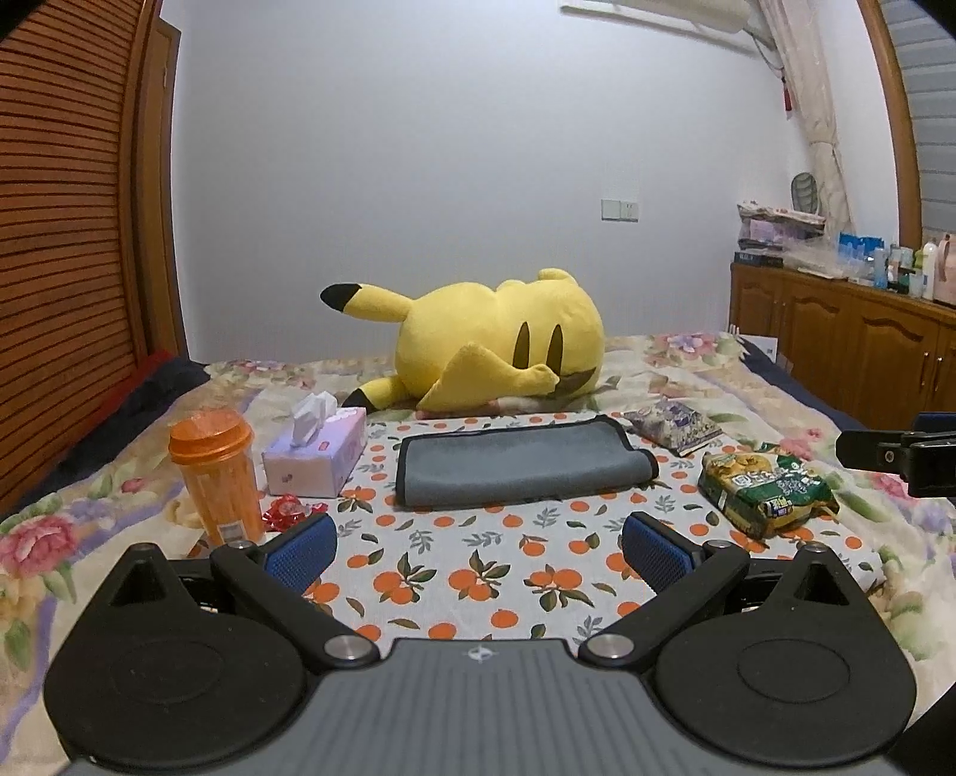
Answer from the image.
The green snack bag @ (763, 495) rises 44 millimetres from the bed.
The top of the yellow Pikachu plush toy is 200 millimetres above the bed.
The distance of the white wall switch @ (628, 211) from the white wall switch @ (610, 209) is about 83 millimetres.
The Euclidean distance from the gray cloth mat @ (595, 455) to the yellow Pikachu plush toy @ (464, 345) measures 266 millimetres.
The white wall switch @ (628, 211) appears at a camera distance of 1692 millimetres.
